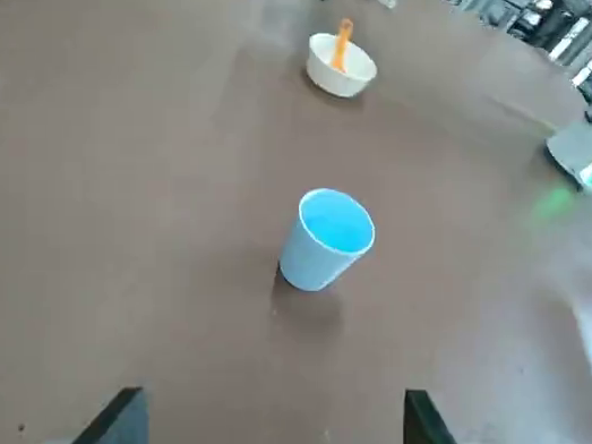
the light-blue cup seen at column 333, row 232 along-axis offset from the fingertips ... 297mm.
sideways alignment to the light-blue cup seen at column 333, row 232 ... Right 36mm.
